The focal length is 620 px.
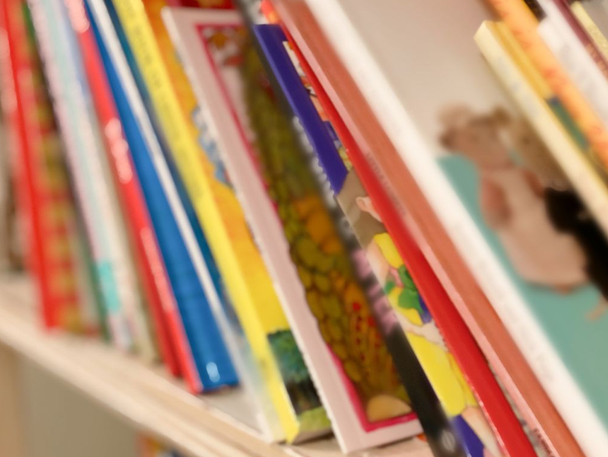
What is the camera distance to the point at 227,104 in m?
0.42

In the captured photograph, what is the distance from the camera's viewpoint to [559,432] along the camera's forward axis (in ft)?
0.81

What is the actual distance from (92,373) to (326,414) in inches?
11.5

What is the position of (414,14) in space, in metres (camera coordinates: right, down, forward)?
(0.06, -0.11, 0.32)

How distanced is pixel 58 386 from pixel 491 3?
3.14 feet

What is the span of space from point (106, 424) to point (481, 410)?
0.91m

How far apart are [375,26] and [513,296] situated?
0.14 metres

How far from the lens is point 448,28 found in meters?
0.32

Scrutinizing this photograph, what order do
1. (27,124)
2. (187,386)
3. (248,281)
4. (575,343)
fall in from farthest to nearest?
(27,124) > (187,386) > (248,281) > (575,343)

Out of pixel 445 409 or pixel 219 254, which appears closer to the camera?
pixel 445 409

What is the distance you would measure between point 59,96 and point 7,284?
0.34m

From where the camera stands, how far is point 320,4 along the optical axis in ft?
1.01

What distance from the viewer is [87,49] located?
51 cm

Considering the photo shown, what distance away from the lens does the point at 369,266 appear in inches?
14.2

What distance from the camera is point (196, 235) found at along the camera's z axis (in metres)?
0.44

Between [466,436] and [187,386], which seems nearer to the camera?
[466,436]

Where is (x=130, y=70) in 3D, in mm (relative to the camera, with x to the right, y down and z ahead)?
(-129, -117, 463)

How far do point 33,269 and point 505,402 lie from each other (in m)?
0.53

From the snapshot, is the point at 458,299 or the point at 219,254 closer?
the point at 458,299

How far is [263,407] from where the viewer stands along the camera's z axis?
0.39 m

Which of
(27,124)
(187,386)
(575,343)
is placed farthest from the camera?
(27,124)

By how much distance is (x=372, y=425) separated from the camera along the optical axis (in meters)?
0.35

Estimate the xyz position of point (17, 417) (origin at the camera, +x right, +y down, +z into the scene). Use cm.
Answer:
(-41, 27, 90)
